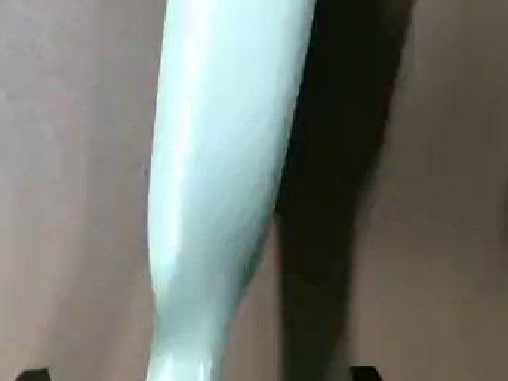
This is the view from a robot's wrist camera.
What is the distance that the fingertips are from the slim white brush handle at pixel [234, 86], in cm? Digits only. 7.9
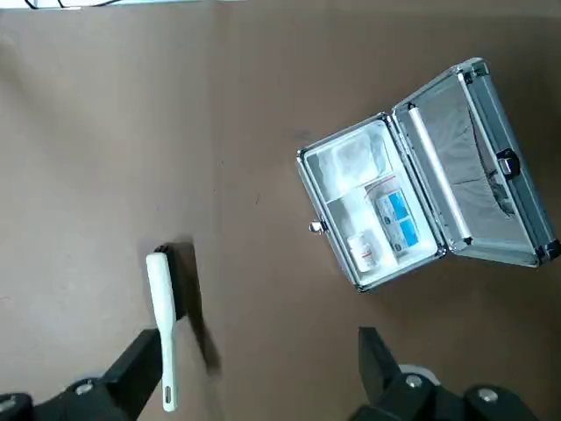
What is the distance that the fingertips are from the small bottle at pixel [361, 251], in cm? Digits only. 42.0
